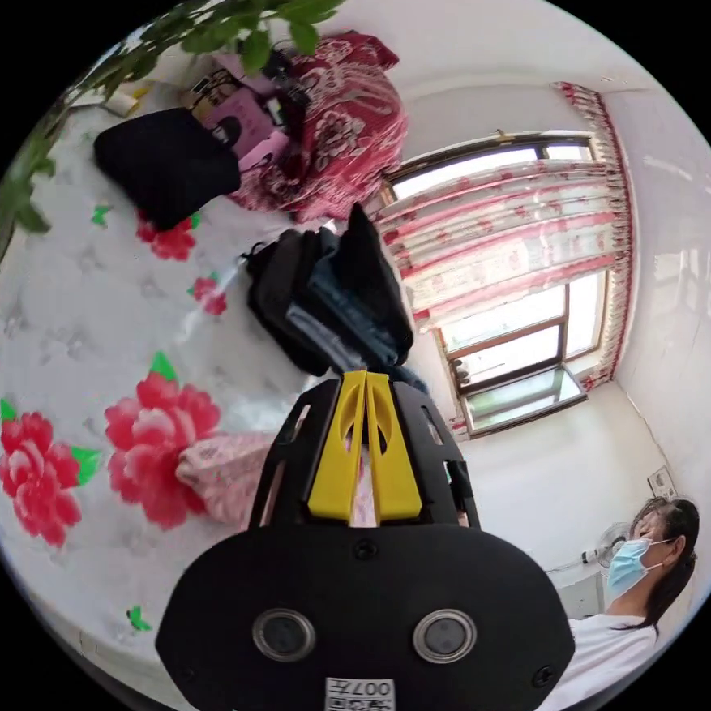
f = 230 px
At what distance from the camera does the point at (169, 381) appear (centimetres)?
The point at (169, 381) has a depth from the camera of 27.2cm.
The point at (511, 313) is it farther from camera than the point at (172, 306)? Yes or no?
yes
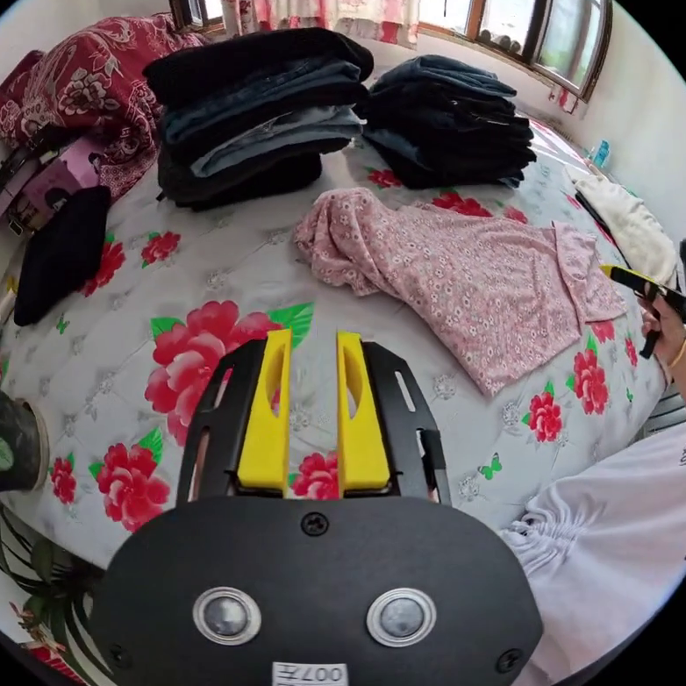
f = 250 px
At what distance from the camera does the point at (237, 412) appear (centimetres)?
The point at (237, 412) has a depth from the camera of 7.6cm.
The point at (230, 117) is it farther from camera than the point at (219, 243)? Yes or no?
no
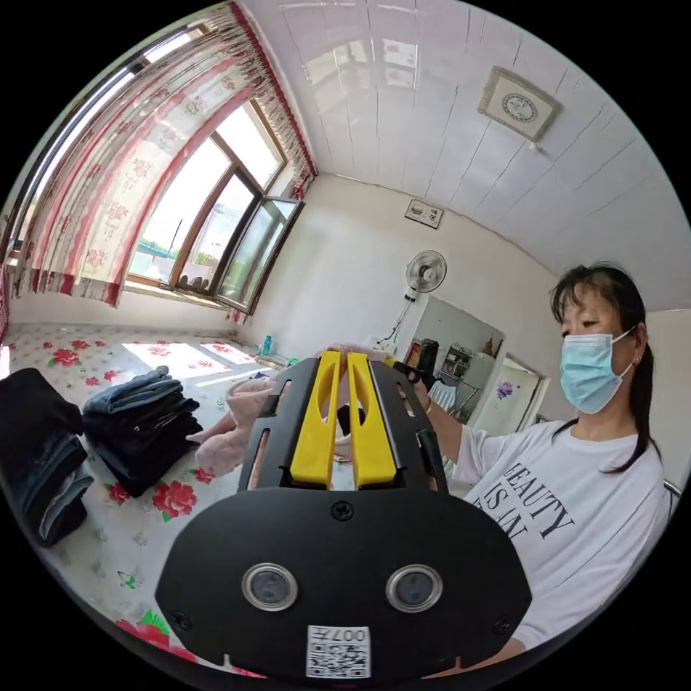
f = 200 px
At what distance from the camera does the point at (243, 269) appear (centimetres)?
The point at (243, 269) has a depth from the camera of 246.4cm.
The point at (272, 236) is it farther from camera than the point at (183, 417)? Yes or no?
yes
